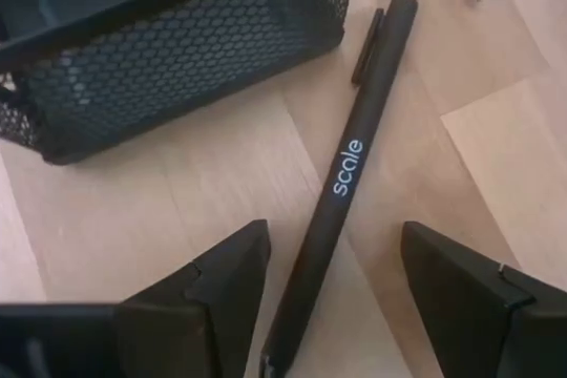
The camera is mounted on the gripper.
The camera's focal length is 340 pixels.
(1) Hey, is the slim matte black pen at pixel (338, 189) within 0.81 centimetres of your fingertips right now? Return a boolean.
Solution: False
